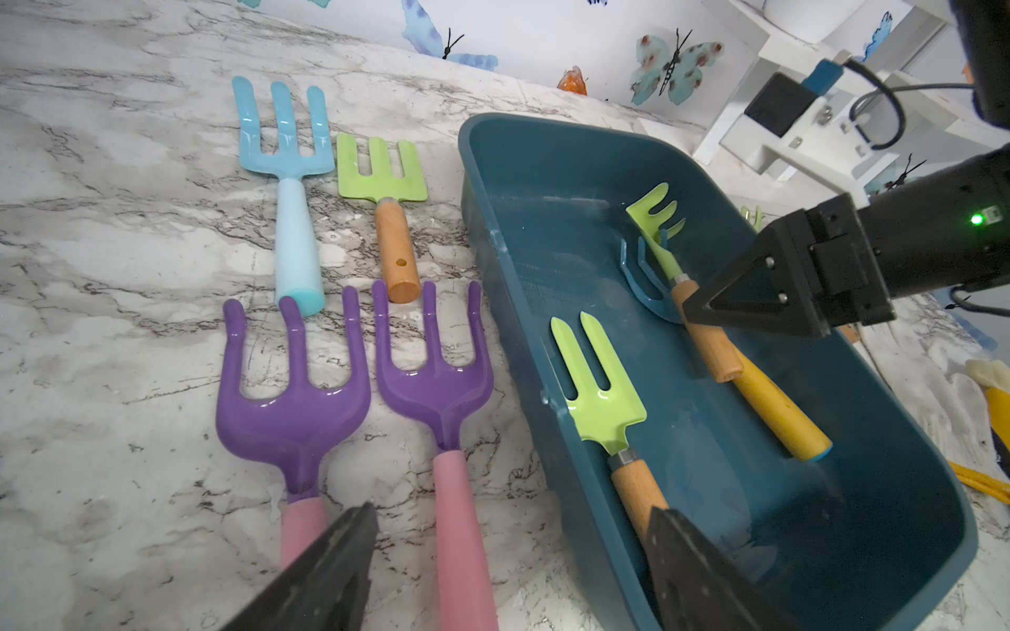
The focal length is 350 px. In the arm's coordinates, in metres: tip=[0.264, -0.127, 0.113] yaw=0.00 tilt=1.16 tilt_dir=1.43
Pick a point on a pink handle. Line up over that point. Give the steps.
Pink handle: at (464, 546)
Where the gripper would land: (456, 560)
Gap right in the image ~ 0.003 m
Gap up in the image ~ 0.005 m
Image right, in the arm's axes = (cos(yaw), sin(yaw)) = (cos(0.00), sin(0.00)) = (1.000, 0.000)
Image up, in the arm's axes = (-sin(yaw), cos(yaw)) = (0.000, 1.000)
Move = gap right * image right + gap up * image up = 0.003 * (1.000, 0.000) + 0.005 * (0.000, 1.000) = (0.003, 0.005) m
New position = tip + move = (0.264, -0.127) + (0.003, 0.005) = (0.267, -0.122) m
Length of the move = sqrt(0.003**2 + 0.005**2) = 0.006 m
Lined up already (within 0.02 m)? 0.006 < 0.02, so yes
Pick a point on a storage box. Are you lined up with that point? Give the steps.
Storage box: at (546, 217)
Where the gripper would land: (456, 560)
Gap right in the image ~ 0.063 m
Gap up in the image ~ 0.258 m
Image right, in the arm's axes = (cos(yaw), sin(yaw)) = (cos(0.00), sin(0.00)) = (1.000, 0.000)
Image up, in the arm's axes = (-sin(yaw), cos(yaw)) = (0.000, 1.000)
Move = gap right * image right + gap up * image up = 0.063 * (1.000, 0.000) + 0.258 * (0.000, 1.000) = (0.063, 0.258) m
New position = tip + move = (0.264, -0.127) + (0.063, 0.258) = (0.327, 0.131) m
Length of the move = sqrt(0.063**2 + 0.258**2) = 0.266 m
Lined up (within 0.02 m)? 0.266 >= 0.02, so no
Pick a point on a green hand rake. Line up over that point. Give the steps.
Green hand rake: at (653, 210)
Where the gripper would land: (456, 560)
Gap right in the image ~ 0.170 m
Gap up in the image ~ 0.279 m
Image right, in the arm's axes = (cos(yaw), sin(yaw)) = (cos(0.00), sin(0.00)) = (1.000, 0.000)
Image up, in the arm's axes = (-sin(yaw), cos(yaw)) = (0.000, 1.000)
Move = gap right * image right + gap up * image up = 0.170 * (1.000, 0.000) + 0.279 * (0.000, 1.000) = (0.170, 0.279) m
New position = tip + move = (0.264, -0.127) + (0.170, 0.279) = (0.434, 0.152) m
Length of the move = sqrt(0.170**2 + 0.279**2) = 0.327 m
Lined up already (within 0.02 m)? 0.327 >= 0.02, so no
